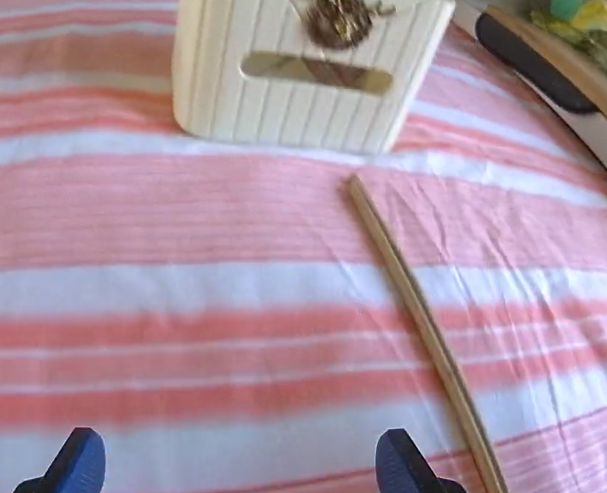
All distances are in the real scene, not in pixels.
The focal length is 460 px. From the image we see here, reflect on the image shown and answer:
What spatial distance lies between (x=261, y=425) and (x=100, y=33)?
0.371 meters

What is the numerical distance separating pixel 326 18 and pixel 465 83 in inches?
12.59

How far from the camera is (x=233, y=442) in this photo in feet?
0.530

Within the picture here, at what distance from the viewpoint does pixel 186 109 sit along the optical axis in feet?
0.901

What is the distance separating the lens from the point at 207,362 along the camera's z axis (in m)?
0.182

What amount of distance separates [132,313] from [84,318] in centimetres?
2.1

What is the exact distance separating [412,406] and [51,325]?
0.537 feet

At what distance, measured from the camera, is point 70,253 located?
0.649 feet

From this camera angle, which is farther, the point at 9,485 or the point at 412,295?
the point at 412,295

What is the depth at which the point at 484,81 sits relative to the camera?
536mm

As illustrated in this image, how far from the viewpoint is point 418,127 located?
0.373 meters

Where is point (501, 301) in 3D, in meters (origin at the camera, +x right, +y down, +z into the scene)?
(0.123, 0.029, 0.263)

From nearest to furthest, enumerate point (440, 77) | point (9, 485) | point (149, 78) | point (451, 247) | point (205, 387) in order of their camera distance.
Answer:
point (9, 485)
point (205, 387)
point (451, 247)
point (149, 78)
point (440, 77)

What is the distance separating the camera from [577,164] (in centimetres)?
46.7

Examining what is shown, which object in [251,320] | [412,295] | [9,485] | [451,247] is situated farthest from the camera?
[451,247]

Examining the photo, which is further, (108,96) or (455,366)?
(108,96)

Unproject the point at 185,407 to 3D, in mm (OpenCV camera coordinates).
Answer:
(-45, 62, 166)

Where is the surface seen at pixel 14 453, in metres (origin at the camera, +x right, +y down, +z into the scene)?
(-0.105, 0.073, 0.130)

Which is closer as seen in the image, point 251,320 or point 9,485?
point 9,485

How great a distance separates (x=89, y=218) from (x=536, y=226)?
31.8 cm

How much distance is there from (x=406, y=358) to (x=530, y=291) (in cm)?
12.6

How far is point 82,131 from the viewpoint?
25.9 centimetres

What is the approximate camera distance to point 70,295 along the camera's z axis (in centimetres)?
18.3
